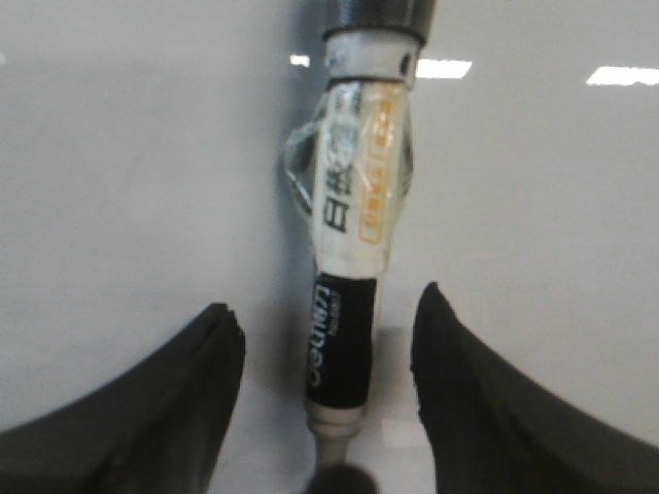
Looking at the spot at <525, 256> and the spot at <330, 445>, the one further back is the spot at <525, 256>.
The spot at <578, 288> has a depth from the camera of 0.14 metres.
The spot at <614, 35> appears at a camera distance of 0.13 metres.
Along the camera's viewing axis, the spot at <635, 166> is 0.14 metres out.
The distance between the lens and the spot at <75, 364> is 0.13 metres.
From the lens, the spot at <535, 153> is about 0.13 metres away.
